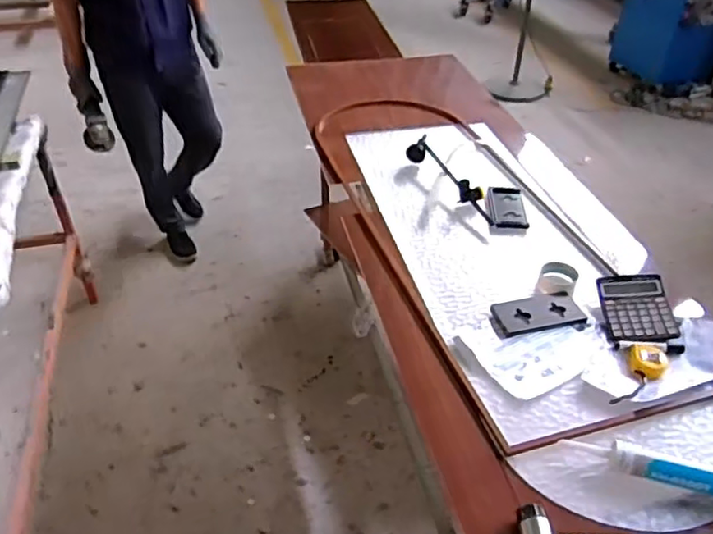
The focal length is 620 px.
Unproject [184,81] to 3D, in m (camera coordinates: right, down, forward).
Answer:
(-0.673, -0.723, 2.499)

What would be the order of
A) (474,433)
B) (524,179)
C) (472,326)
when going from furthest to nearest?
(524,179)
(472,326)
(474,433)

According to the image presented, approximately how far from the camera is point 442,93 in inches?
83.53

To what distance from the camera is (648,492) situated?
37.69 inches

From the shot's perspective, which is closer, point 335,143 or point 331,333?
point 335,143

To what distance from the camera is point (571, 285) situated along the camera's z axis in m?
1.36

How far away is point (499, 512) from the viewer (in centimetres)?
90.9

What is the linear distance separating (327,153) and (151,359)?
1071 millimetres

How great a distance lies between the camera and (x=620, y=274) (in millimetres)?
1393

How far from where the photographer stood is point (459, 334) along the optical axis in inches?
48.91

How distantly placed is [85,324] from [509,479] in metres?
2.01

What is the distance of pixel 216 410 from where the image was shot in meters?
2.12

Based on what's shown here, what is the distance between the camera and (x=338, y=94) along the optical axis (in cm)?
215.7

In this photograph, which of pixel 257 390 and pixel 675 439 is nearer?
pixel 675 439

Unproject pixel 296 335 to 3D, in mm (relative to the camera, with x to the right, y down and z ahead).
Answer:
(-237, 276, 2448)

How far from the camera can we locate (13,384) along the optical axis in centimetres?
234.6

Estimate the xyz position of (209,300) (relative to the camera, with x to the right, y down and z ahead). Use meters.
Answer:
(-0.614, 0.144, 2.606)

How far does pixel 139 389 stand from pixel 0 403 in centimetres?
51.2

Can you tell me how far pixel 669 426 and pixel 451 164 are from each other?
39.33 inches

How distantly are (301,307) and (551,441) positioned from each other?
1.67 m

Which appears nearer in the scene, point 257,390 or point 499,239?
point 499,239

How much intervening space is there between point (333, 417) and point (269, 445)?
239 mm

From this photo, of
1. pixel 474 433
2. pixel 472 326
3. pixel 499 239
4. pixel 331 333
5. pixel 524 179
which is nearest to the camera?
pixel 474 433
